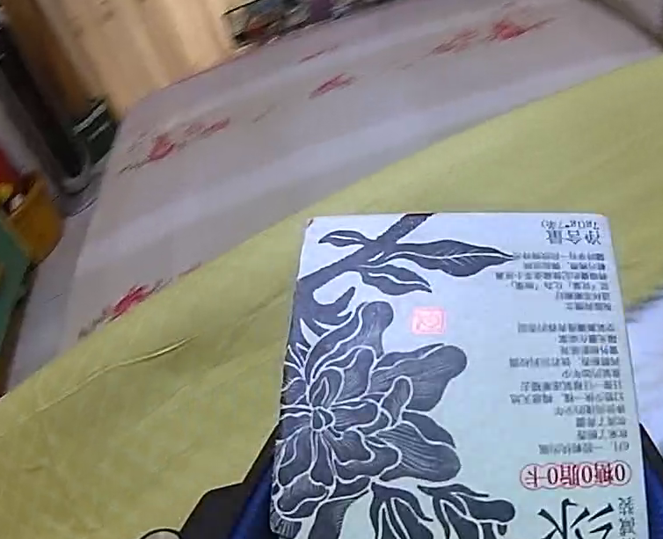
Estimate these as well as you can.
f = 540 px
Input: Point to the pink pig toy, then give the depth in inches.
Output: Not in the image
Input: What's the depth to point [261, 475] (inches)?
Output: 3.8 inches
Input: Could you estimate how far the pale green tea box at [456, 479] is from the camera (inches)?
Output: 3.5 inches
